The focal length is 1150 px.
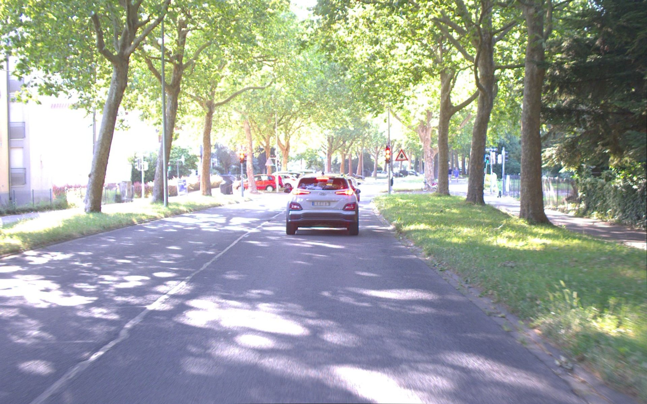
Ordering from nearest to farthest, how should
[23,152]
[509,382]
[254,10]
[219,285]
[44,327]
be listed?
1. [509,382]
2. [44,327]
3. [219,285]
4. [254,10]
5. [23,152]

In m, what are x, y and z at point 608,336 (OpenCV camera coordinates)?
(2.34, 1.13, 9.42)

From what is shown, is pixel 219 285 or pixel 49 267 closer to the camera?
pixel 219 285

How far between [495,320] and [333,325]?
1679 mm

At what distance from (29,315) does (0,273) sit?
5185 millimetres

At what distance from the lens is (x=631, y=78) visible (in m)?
30.6

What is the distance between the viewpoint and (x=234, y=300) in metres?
13.5

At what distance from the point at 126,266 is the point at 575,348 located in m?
10.3

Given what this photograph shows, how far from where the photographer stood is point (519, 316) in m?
11.9

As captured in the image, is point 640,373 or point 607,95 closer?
point 640,373

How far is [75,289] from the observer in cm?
1481

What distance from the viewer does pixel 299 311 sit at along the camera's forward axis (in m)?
12.4

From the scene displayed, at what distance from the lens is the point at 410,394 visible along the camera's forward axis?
795 centimetres

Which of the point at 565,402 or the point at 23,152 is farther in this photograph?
the point at 23,152

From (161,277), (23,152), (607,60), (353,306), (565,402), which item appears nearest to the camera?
(565,402)

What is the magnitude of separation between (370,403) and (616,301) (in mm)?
4651

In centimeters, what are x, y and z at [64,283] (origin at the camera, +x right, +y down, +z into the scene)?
(-345, 115, 1553)

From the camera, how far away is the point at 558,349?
32.2ft

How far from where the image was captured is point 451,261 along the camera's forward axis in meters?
18.8

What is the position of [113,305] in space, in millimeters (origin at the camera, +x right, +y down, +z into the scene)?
(-2340, 1210, 13019)

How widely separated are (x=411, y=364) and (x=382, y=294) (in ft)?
16.4

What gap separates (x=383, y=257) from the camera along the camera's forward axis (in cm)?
2043

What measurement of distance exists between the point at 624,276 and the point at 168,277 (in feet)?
20.5
